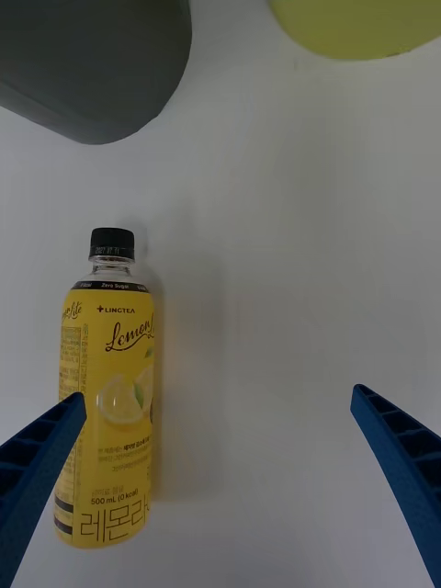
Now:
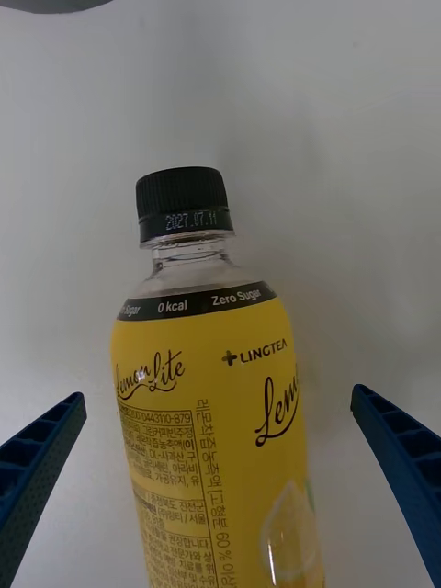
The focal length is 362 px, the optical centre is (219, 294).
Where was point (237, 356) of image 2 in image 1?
[103, 309]
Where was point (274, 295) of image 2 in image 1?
[142, 290]
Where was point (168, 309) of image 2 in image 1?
[84, 285]
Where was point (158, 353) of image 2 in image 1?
[74, 302]
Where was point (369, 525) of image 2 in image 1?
[194, 443]
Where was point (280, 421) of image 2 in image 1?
[121, 344]
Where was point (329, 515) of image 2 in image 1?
[174, 433]
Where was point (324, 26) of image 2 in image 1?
[206, 164]
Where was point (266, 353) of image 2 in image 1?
[119, 311]
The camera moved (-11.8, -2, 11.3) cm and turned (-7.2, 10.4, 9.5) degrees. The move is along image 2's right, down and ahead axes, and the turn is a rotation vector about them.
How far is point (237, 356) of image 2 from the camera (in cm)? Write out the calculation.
In image 1: (103, 309)
Lens distortion: small
With the camera's turn undone = (103, 309) rotated by (7.2, -10.4, -9.5) degrees = (26, 289)
Parallax in x = 26 - 237 = -211 px
Pixels from centre = 26 - 219 = -193 px
Depth = (focal length * move right - pixels from centre * move ahead) / parallax = (362 * (-11.8) - (-193) * 11.3) / (-211) = (-4271.6 - (-2180.9)) / (-211) = -2090.7 / (-211) = 9.9 cm
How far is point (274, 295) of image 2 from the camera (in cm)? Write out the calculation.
In image 1: (142, 290)
Lens distortion: small
With the camera's turn undone = (142, 290) rotated by (7.2, -10.4, -9.5) degrees = (66, 262)
Parallax in x = 66 - 274 = -208 px
Pixels from centre = 66 - 219 = -153 px
Depth = (focal length * move right - pixels from centre * move ahead) / parallax = (362 * (-11.8) - (-153) * 11.3) / (-208) = (-4271.6 - (-1728.9)) / (-208) = -2542.7 / (-208) = 12.2 cm
